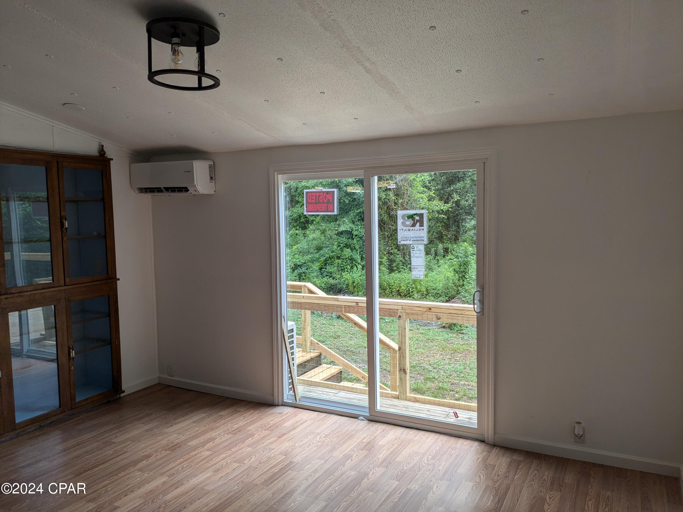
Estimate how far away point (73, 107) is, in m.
3.893
